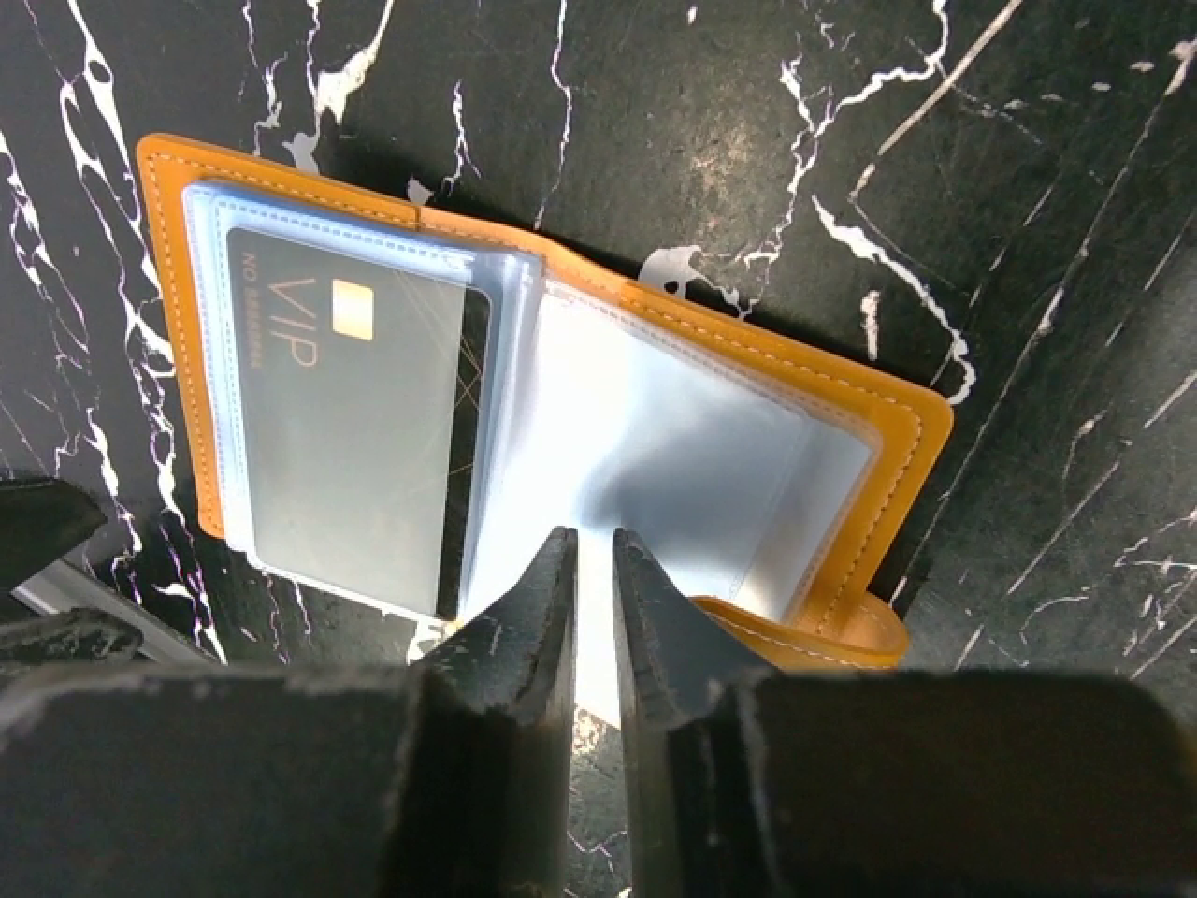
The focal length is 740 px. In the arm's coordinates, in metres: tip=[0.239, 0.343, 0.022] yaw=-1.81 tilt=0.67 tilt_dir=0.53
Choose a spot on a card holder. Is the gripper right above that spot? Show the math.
Card holder: at (808, 552)
Going straight down, the gripper lands at: (599, 550)
Offset right in the image ≈ 0.042 m
Offset up in the image ≈ 0.011 m
Image right, in the arm's axes = (cos(yaw), sin(yaw)) = (cos(-1.81), sin(-1.81)) = (-0.237, -0.972)
Image up, in the arm's axes = (-sin(yaw), cos(yaw)) = (0.972, -0.237)
Move = offset right × image right + offset up × image up = 0.042 × (-0.237, -0.972) + 0.011 × (0.972, -0.237) = (0.001, -0.043) m
Target = tip + move = (0.239, 0.343) + (0.001, -0.043) = (0.240, 0.300) m
Length of the move = √(0.001² + (-0.043)²) = 0.043 m
Lined up (within 0.02 m)? 0.043 ≥ 0.02, so no
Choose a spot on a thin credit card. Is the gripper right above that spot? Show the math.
Thin credit card: at (363, 354)
Going straight down, the gripper lands at: (599, 550)
Offset right in the image ≈ -0.045 m
Offset up in the image ≈ 0.038 m
Image right, in the arm's axes = (cos(yaw), sin(yaw)) = (cos(-1.81), sin(-1.81)) = (-0.237, -0.972)
Image up, in the arm's axes = (-sin(yaw), cos(yaw)) = (0.972, -0.237)
Move = offset right × image right + offset up × image up = -0.045 × (-0.237, -0.972) + 0.038 × (0.972, -0.237) = (0.048, 0.035) m
Target = tip + move = (0.239, 0.343) + (0.048, 0.035) = (0.287, 0.378) m
Length of the move = √(0.048² + 0.035²) = 0.059 m
Lined up (within 0.02 m)? 0.059 ≥ 0.02, so no
